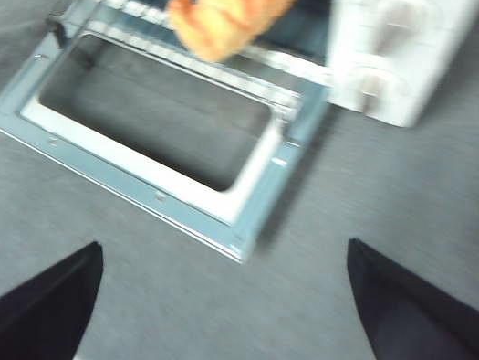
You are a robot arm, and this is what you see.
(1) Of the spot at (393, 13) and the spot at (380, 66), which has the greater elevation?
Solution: The spot at (393, 13)
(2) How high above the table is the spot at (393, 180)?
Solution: 0.0 inches
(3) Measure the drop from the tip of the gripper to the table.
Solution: 9.1 inches
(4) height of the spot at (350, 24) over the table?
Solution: 5.3 inches
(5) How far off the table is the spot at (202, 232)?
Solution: 1.7 inches
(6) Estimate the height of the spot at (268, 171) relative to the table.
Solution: 1.7 inches
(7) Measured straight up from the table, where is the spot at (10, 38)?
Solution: 0.0 inches
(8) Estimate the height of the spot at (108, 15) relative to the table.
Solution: 1.2 inches
